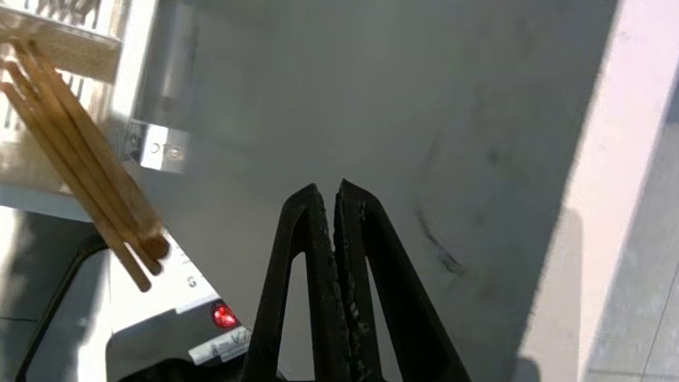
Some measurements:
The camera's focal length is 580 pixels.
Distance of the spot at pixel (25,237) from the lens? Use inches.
Approx. 30 inches.

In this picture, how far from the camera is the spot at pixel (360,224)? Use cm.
Approx. 12 centimeters.

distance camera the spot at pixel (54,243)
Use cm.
Approx. 79 centimeters.

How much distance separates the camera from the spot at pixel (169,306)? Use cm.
Approx. 61 centimeters.

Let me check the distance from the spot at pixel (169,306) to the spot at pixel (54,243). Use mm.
Approx. 294 millimeters.

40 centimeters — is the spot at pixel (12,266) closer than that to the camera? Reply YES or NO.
NO.

